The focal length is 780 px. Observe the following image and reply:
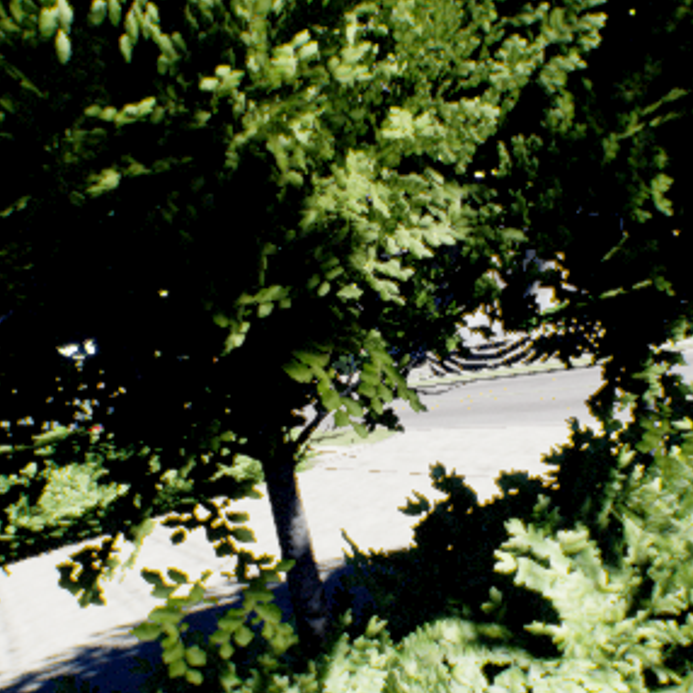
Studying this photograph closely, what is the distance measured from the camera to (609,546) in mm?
4093

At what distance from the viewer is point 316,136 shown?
2.69 metres

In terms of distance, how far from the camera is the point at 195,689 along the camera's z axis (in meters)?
3.64

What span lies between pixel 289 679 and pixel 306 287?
6.39ft

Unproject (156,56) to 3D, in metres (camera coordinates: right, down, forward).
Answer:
(-0.77, -1.18, 3.28)

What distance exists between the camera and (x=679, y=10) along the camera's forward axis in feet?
12.6

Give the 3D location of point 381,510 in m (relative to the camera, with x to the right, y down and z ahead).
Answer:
(0.55, 2.41, 11.22)

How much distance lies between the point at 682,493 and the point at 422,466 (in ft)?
31.7

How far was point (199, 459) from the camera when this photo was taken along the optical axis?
2.97 metres

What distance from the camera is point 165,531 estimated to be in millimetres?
13763

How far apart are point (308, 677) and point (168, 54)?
2.53 m

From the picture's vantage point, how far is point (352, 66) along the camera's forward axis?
8.31 ft

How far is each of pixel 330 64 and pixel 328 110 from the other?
0.28 meters

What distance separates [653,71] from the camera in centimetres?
402

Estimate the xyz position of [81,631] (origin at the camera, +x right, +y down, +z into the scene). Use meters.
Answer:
(-2.92, 3.18, 8.69)

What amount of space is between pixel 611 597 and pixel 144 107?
10.6 feet

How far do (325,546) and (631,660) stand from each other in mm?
6270

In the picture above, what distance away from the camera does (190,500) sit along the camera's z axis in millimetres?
15804
